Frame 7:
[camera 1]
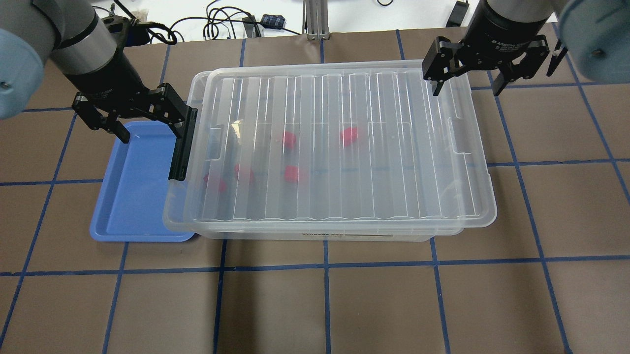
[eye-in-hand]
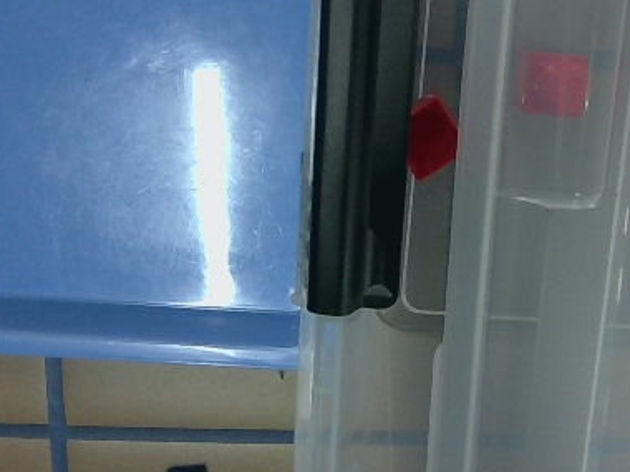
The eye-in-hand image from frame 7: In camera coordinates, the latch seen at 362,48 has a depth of twenty-five centimetres.
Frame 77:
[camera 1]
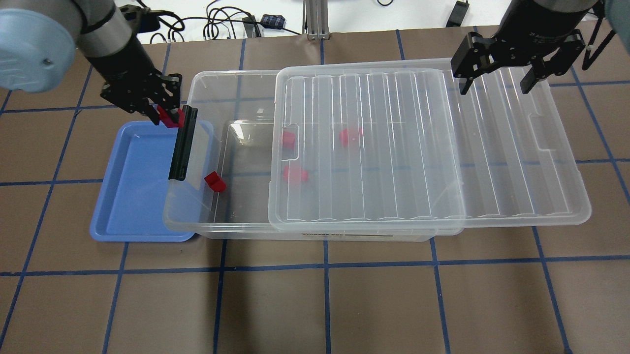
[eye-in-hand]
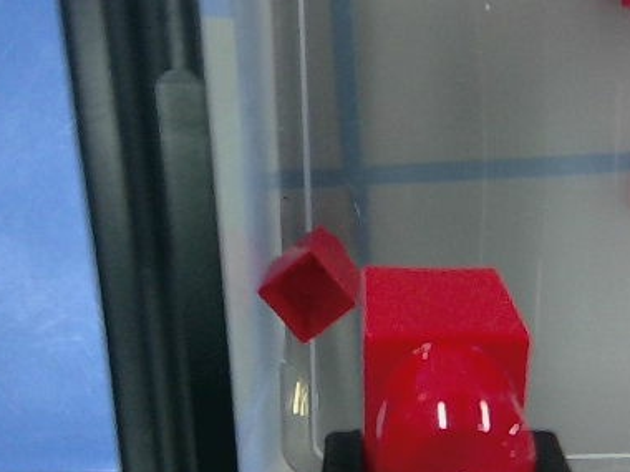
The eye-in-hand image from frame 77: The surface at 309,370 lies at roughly forty centimetres from the camera.
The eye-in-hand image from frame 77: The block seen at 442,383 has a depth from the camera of fourteen centimetres.
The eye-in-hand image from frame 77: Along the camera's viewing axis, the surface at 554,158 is thirty-six centimetres out.
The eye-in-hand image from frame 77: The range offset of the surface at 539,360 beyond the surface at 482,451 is twenty-six centimetres.
